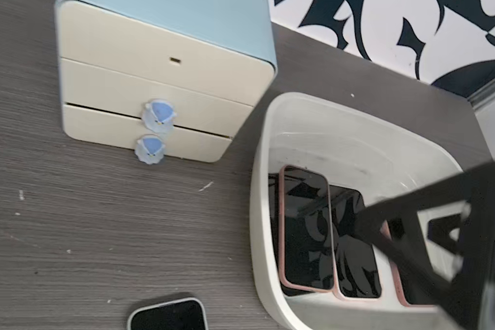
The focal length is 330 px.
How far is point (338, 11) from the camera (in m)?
0.61
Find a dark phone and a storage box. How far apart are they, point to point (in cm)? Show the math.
Dark phone: pixel (306, 242), depth ~ 39.8 cm
Storage box: pixel (163, 4), depth ~ 24.8 cm
Gap across the image ~ 23.4 cm
Depth gap = 39.8 - 24.8 = 15.0 cm
Straight-line distance = sqrt(gap across the image**2 + depth gap**2) = sqrt(23.4**2 + 15.0**2) = 27.8 cm
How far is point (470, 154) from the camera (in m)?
0.70
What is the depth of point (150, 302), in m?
0.32
